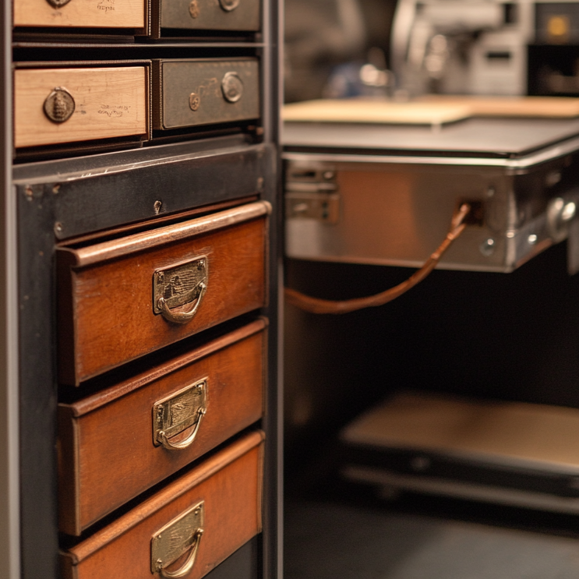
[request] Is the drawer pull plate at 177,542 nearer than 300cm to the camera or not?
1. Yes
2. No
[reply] 1
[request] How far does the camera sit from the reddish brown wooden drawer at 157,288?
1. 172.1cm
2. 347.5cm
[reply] 1
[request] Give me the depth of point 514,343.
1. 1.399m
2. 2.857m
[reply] 2
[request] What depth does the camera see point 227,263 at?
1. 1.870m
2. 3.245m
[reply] 1
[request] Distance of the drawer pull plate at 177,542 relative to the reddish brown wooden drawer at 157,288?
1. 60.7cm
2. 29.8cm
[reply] 2
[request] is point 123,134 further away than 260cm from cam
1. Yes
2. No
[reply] 2
